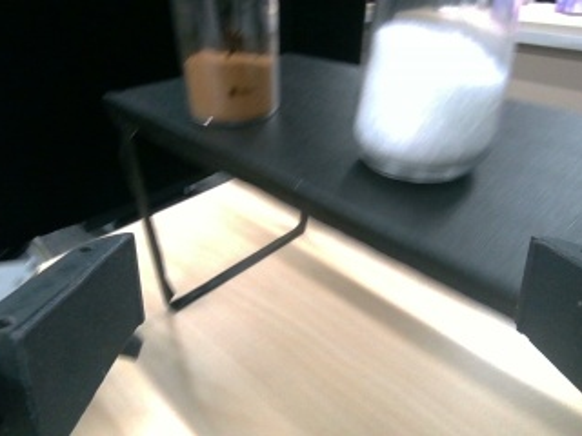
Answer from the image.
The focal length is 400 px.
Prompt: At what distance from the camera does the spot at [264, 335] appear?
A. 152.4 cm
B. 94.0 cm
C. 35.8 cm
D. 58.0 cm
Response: C. 35.8 cm

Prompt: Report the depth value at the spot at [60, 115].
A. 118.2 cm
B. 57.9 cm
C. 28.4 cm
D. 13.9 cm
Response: B. 57.9 cm

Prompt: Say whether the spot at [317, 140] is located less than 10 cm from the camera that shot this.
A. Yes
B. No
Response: B. No

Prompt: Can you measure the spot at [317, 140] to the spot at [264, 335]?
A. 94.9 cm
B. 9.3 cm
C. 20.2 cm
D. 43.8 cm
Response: C. 20.2 cm

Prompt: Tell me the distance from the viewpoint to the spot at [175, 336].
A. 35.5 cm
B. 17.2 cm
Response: A. 35.5 cm

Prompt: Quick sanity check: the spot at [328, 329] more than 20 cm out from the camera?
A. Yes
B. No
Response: A. Yes

